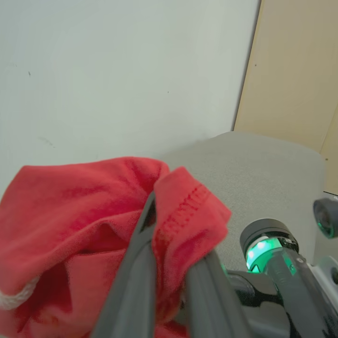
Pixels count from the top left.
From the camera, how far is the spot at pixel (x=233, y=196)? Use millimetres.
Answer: Its depth is about 603mm.
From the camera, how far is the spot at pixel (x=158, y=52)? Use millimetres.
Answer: Its depth is about 859mm.
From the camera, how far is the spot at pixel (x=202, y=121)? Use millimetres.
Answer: Its depth is about 1317mm.
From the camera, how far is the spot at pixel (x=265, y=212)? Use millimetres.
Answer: Its depth is about 552mm.
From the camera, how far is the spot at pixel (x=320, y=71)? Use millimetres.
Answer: Its depth is about 1348mm.
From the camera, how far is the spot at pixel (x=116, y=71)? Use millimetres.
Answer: Its depth is about 723mm.
